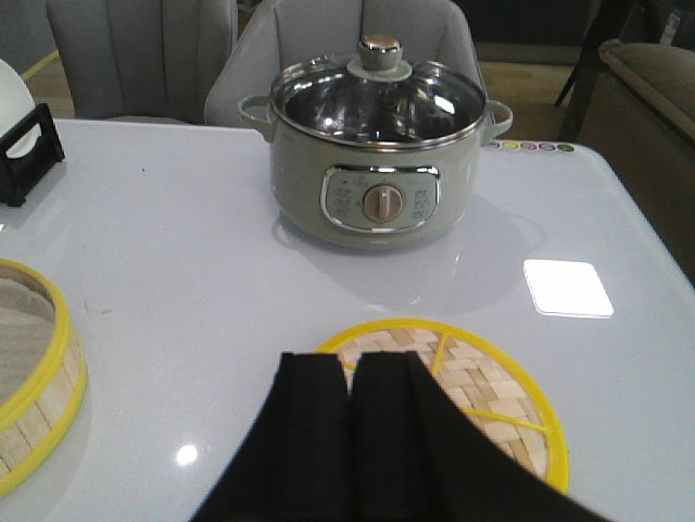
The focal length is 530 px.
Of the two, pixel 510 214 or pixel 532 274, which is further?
pixel 510 214

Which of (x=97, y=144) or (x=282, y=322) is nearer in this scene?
(x=282, y=322)

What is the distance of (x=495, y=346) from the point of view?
48.8 cm

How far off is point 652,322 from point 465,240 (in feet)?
0.689

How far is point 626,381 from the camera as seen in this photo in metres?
0.489

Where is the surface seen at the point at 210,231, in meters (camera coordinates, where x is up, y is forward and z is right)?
(0.021, 0.635, -0.159)

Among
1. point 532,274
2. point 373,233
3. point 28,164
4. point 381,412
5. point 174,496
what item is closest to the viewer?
point 381,412

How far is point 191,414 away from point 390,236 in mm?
265

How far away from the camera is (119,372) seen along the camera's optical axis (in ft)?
1.541

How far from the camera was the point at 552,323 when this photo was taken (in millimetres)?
541

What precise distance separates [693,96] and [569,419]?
3.600 ft

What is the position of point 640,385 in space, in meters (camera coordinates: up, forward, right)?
(-0.123, 0.485, 0.266)

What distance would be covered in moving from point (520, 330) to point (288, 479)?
1.624 feet

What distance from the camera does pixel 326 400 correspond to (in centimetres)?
9.7

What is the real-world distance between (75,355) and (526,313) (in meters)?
0.422

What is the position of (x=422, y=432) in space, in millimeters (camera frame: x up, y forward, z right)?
(-29, 86, 13)

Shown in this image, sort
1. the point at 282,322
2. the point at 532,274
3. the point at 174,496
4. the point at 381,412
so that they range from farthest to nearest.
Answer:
the point at 532,274
the point at 282,322
the point at 174,496
the point at 381,412

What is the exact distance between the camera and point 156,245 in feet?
2.002

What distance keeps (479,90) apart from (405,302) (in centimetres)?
26.0

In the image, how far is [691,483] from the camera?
0.413m

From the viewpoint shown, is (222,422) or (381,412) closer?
(381,412)

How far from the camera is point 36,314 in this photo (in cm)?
47.1

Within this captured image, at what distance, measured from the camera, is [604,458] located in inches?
16.84
